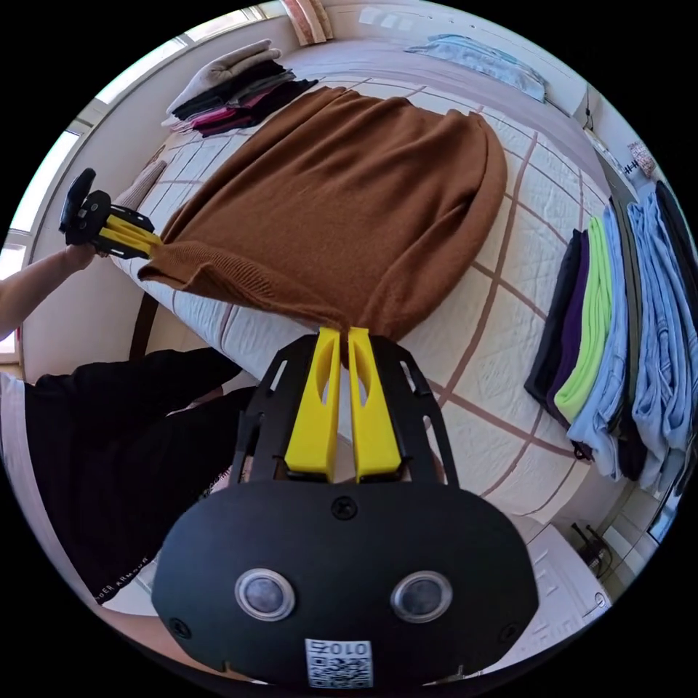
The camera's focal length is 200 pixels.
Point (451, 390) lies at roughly 243 mm from the camera.
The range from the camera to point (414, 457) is 61 mm.
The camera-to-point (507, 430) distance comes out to 230 mm.
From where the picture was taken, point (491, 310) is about 234 mm away.
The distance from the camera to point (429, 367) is 247 mm.
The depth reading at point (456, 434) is 243 mm.
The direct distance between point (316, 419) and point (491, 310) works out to 277 mm.
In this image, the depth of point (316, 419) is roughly 72 mm.
